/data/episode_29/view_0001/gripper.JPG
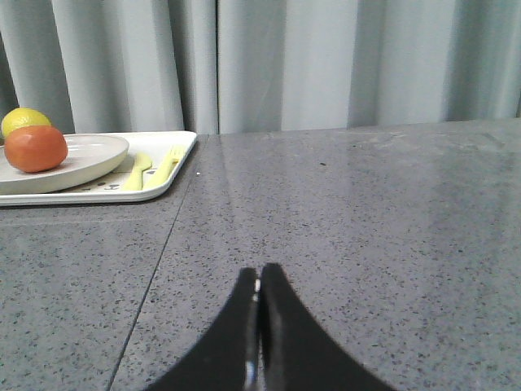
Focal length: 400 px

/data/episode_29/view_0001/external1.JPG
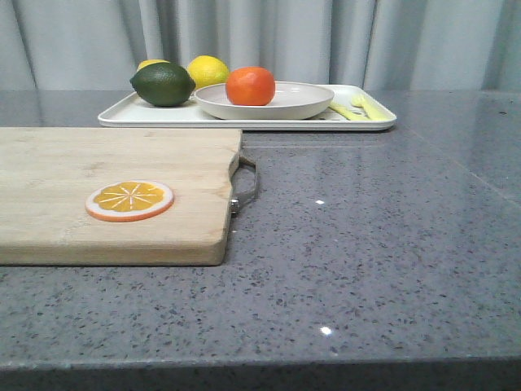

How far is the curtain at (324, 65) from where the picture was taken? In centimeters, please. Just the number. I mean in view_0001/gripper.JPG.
68.2
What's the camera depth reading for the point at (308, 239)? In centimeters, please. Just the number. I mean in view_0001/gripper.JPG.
34.3
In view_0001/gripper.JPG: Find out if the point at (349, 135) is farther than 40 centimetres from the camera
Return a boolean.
true
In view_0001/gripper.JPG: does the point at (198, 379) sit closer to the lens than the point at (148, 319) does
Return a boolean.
true
